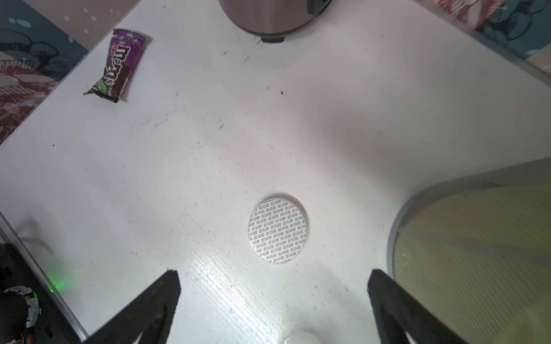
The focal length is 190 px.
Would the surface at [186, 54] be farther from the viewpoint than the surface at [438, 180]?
yes
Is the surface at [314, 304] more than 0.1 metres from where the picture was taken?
yes
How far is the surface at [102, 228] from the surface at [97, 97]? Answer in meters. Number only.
0.212
